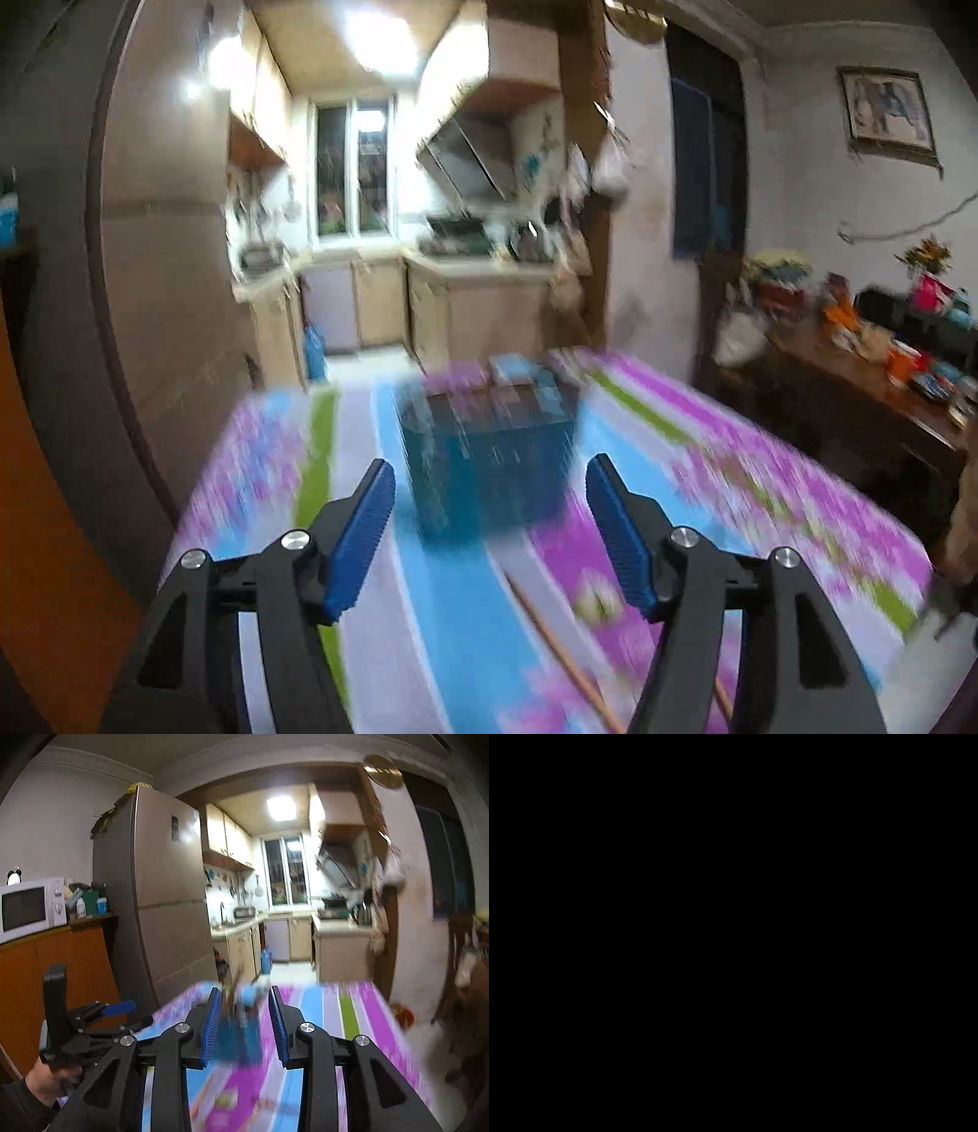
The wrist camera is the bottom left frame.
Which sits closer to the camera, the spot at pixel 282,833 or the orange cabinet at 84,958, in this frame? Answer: the orange cabinet at 84,958
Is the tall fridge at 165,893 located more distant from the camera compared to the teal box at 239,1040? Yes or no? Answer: yes
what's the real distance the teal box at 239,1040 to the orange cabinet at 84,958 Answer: approximately 84.8 centimetres
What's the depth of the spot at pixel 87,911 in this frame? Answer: approximately 69.1 centimetres
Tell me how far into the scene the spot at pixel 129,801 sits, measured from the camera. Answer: approximately 67.1 centimetres
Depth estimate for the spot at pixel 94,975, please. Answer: approximately 72.3 centimetres
